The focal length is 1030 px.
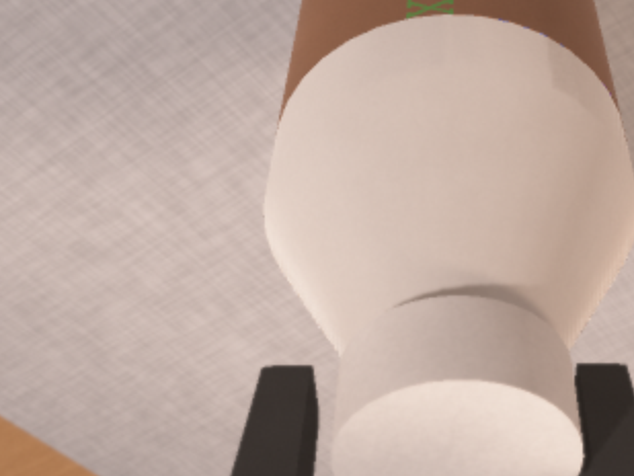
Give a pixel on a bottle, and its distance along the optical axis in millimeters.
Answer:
[450,169], 130 millimeters

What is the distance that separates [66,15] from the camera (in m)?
0.25

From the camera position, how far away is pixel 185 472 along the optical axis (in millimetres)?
367

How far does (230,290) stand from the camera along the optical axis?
1.001ft

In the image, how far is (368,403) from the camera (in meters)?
0.12
